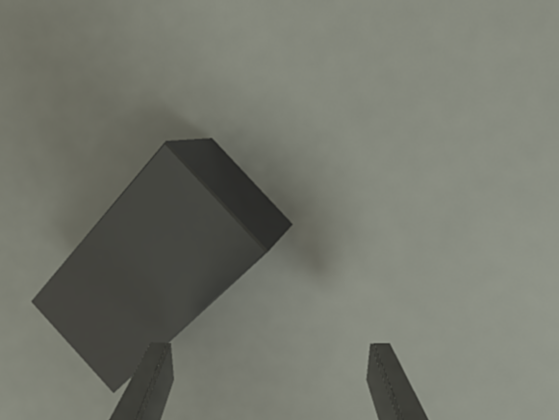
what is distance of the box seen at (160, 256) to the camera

about 0.139 m

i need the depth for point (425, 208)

about 0.150 m

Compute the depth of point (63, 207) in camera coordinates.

about 0.193 m

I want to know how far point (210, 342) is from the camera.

about 0.188 m

